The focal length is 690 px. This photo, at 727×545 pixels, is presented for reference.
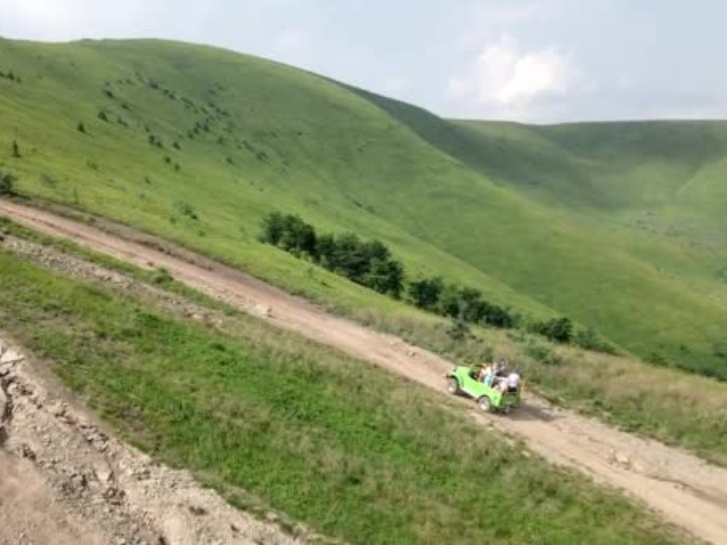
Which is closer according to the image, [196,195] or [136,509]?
[136,509]

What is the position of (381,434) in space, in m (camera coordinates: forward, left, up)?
(23.53, -0.61, -5.51)

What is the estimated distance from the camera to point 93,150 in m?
74.1

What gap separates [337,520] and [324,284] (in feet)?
99.5

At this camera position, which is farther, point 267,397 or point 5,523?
point 267,397

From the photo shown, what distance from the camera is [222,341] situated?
2647 cm

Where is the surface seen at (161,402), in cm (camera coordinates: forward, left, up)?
(1991, 592, -382)

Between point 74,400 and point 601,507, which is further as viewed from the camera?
point 601,507

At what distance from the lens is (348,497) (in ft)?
62.2

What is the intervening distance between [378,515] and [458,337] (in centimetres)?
2256

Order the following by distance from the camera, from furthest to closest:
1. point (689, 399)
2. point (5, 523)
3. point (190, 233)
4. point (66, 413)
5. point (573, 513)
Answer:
1. point (190, 233)
2. point (689, 399)
3. point (573, 513)
4. point (66, 413)
5. point (5, 523)

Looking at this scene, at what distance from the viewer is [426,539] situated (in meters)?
18.4

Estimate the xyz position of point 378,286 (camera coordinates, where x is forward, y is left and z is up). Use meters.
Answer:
(65.25, -1.39, -1.29)

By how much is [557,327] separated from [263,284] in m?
29.3

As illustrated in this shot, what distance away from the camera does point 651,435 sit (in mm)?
31872

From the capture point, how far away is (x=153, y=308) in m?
27.9

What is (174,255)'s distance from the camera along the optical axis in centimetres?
4248

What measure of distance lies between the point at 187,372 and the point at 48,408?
5474 mm

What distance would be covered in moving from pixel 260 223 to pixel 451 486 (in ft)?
190

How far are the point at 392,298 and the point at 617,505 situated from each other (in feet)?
123

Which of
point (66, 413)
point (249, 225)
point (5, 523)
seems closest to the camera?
point (5, 523)

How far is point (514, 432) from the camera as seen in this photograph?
28578mm

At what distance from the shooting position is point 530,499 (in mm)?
22410
